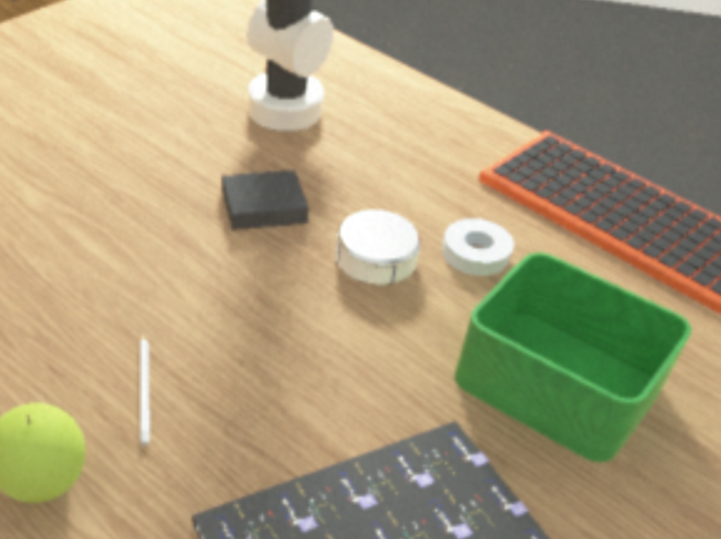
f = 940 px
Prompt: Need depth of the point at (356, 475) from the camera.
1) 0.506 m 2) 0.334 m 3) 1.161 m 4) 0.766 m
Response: 4)

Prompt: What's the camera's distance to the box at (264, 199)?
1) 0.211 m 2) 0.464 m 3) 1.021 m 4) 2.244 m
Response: 3)

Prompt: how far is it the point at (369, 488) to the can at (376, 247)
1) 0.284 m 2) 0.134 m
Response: 1)

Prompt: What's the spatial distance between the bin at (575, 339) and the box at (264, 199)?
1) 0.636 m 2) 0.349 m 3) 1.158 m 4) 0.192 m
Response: 2)

